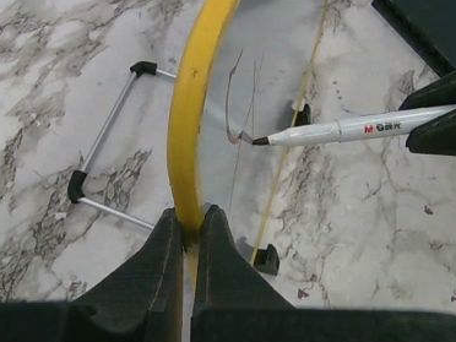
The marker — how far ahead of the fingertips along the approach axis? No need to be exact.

The marker is 5cm ahead.

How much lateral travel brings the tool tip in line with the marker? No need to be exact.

Something like 6cm right.

